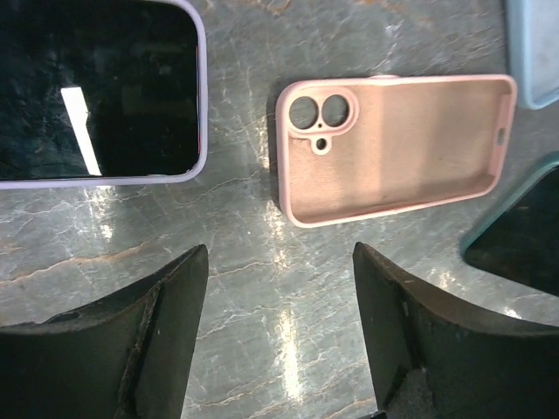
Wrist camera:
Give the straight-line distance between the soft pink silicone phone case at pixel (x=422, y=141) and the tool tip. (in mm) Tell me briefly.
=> About 120 millimetres.
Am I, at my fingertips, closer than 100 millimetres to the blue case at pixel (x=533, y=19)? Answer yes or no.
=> No
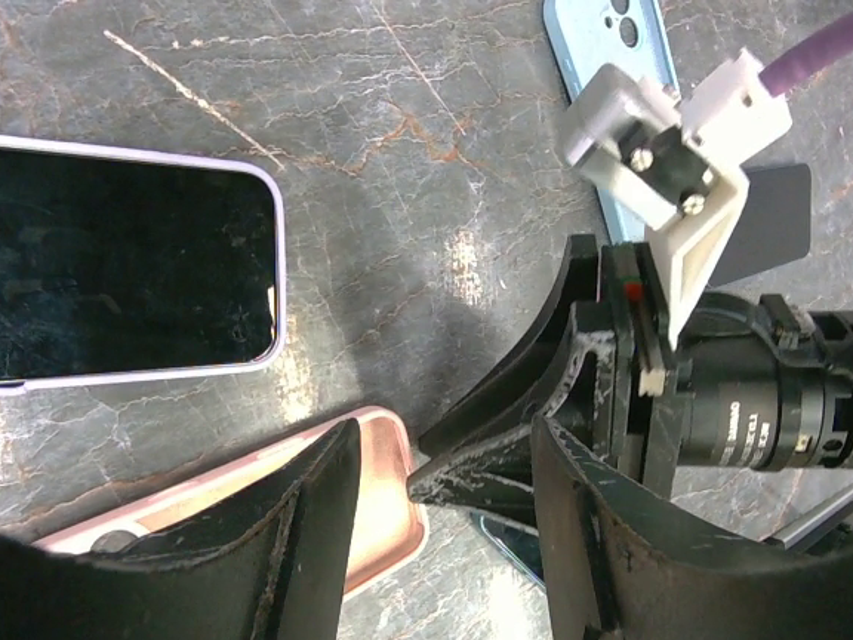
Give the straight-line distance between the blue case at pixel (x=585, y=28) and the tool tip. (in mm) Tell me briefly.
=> About 252 millimetres.
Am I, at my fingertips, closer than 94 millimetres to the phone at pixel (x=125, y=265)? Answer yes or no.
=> No
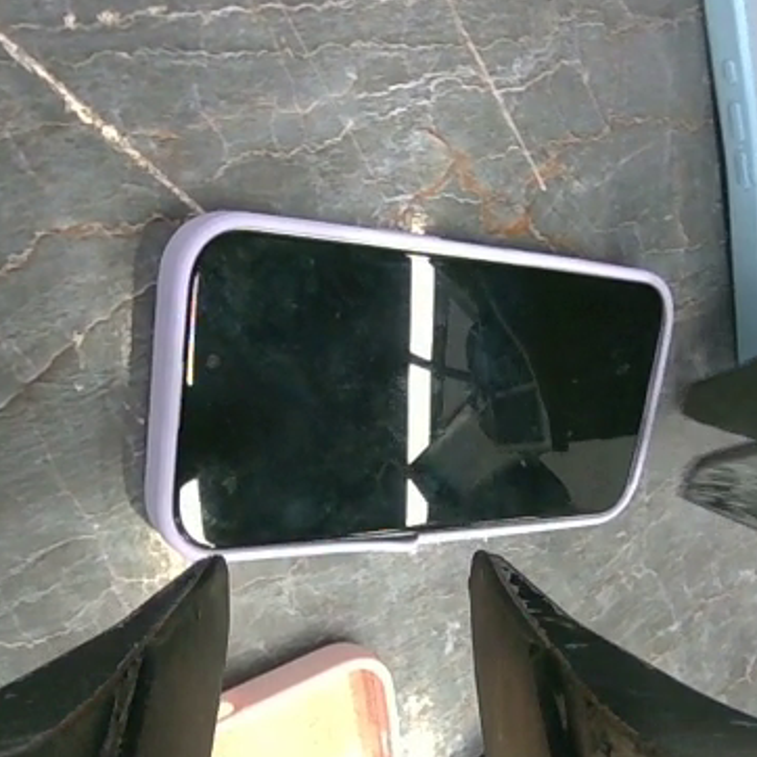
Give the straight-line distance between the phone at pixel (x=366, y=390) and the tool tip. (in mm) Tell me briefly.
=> About 56 millimetres.
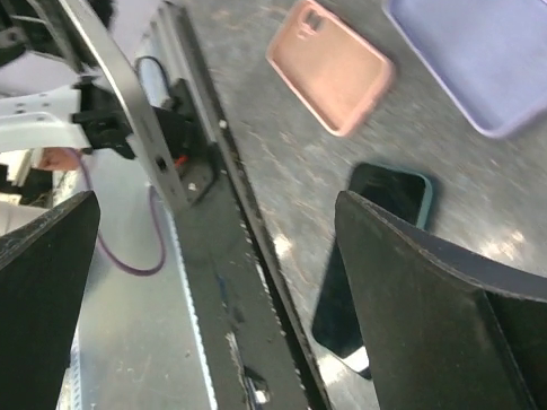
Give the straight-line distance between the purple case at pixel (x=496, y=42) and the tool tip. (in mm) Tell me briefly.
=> About 242 millimetres.
